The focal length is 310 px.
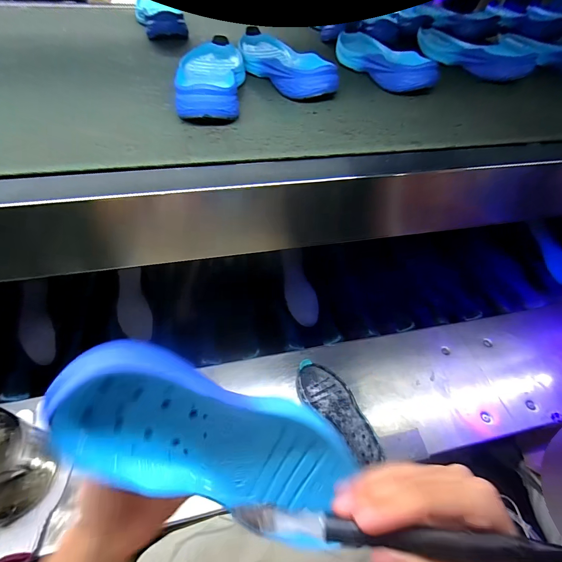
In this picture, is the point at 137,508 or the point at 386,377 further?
the point at 386,377

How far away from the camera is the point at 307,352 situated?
65.3 centimetres

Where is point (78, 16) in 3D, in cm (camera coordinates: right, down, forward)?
(-43.4, -56.7, 67.2)

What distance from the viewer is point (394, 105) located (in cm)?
48.0

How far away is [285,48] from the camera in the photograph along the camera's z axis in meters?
0.56

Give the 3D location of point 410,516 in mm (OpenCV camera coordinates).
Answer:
(71, 128, 171)

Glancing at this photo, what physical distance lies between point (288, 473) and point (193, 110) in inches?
15.69

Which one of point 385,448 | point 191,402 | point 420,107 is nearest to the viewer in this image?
point 191,402

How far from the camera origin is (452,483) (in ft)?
0.60

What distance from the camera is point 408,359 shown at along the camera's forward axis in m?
0.66

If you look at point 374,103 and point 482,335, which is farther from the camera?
point 482,335

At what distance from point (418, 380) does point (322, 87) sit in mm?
558

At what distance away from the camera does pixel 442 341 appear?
2.282ft

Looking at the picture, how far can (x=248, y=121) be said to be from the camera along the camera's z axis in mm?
416

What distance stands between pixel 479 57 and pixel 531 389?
0.66m

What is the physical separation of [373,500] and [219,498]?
0.12 meters

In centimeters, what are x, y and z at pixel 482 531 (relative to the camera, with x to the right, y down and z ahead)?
(10.7, 13.3, 16.6)

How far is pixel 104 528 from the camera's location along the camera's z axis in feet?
0.80

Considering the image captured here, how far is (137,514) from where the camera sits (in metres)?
0.25

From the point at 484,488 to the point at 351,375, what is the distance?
466 mm

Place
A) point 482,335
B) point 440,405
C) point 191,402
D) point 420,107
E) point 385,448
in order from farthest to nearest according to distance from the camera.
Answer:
1. point 482,335
2. point 440,405
3. point 385,448
4. point 420,107
5. point 191,402

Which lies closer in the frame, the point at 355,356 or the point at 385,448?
the point at 385,448

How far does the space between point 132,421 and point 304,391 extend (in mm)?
405
